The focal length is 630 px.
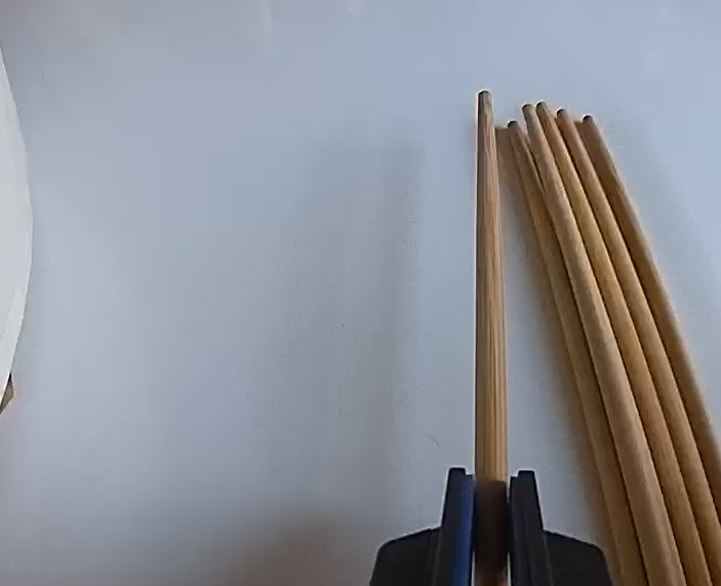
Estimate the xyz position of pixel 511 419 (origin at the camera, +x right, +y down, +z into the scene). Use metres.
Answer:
(0.040, 0.034, 0.161)

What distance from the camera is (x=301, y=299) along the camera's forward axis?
18.6 cm

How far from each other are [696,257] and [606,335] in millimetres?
57

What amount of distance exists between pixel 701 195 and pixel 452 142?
9.3cm

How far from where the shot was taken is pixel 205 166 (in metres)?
0.218

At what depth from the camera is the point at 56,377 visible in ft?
0.578

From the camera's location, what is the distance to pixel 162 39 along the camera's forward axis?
26.7 centimetres

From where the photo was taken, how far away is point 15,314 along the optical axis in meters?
0.170

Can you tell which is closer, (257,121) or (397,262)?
(397,262)

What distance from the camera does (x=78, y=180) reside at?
220 millimetres

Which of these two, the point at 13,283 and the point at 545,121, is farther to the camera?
the point at 545,121

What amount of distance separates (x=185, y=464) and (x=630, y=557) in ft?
0.384

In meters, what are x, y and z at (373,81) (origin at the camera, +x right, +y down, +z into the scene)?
(0.003, -0.083, 0.239)

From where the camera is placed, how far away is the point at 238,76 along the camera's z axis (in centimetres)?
24.6

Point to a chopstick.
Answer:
[489,280]

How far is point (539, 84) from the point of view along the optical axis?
0.774 feet

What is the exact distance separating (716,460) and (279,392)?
12.0 centimetres

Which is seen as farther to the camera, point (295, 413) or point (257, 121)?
point (257, 121)
